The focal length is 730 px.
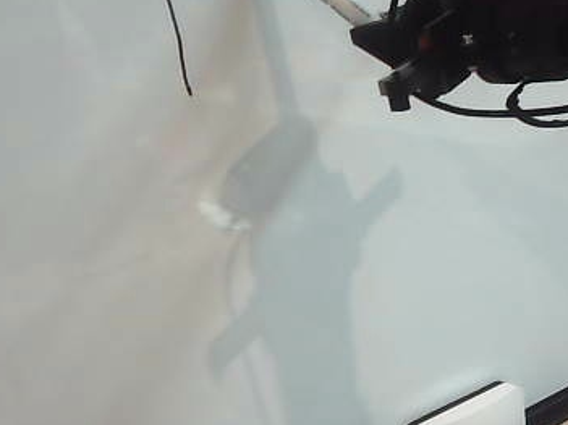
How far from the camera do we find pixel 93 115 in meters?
0.494

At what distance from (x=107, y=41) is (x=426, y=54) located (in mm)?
214

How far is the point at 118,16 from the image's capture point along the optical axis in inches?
19.23

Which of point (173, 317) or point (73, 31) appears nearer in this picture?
point (73, 31)

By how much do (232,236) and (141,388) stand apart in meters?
0.133

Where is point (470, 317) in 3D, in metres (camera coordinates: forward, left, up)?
(0.696, -0.176, -0.100)

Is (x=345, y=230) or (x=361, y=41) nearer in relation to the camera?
(x=361, y=41)

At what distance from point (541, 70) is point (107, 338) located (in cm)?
34.2

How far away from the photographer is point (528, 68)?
0.390 m

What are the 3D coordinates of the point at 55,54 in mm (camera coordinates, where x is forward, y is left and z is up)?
(475, 147, 102)

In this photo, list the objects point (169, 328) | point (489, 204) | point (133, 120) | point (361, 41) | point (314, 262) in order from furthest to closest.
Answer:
point (489, 204) → point (314, 262) → point (169, 328) → point (133, 120) → point (361, 41)

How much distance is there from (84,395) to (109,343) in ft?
0.136

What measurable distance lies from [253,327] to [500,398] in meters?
0.275

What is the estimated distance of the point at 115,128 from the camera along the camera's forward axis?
502 millimetres

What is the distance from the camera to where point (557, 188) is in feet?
2.346

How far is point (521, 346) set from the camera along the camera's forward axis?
2.423ft

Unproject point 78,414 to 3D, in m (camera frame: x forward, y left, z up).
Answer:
(0.531, 0.149, -0.147)

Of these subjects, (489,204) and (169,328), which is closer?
(169,328)

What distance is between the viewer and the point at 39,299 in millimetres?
501

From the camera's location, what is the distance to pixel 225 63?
1.738 feet

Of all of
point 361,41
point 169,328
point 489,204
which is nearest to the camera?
point 361,41

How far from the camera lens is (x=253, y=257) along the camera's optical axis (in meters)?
0.573

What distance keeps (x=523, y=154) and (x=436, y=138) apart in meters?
0.105
